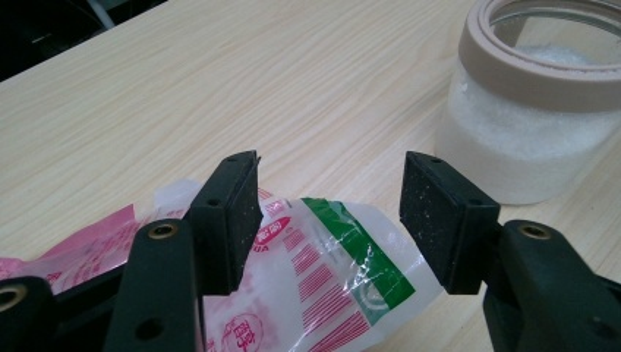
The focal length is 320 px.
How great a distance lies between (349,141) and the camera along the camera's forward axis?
236 mm

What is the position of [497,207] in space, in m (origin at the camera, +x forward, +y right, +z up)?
(0.073, 0.043, -0.007)

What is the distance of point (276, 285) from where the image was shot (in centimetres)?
14.4

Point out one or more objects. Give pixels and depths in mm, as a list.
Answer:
- crumpled pink-and-white plastic bag (322, 292): 132 mm
- jar (527, 147): 147 mm

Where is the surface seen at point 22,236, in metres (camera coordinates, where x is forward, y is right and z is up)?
(0.230, -0.210, -0.044)

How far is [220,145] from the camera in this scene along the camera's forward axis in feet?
0.830

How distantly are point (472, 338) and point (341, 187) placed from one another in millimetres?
110

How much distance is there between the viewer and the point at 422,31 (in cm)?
30.1

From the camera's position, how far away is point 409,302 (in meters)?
0.121

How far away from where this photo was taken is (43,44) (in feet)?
5.410

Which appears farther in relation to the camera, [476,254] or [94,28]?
[94,28]

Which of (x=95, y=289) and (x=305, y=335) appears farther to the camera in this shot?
(x=305, y=335)

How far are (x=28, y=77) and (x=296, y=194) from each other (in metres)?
0.374

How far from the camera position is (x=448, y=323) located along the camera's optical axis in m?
0.158

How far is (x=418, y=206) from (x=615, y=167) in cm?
18.2

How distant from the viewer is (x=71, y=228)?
0.228 metres

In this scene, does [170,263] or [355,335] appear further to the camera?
[355,335]

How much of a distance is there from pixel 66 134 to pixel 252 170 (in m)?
0.288
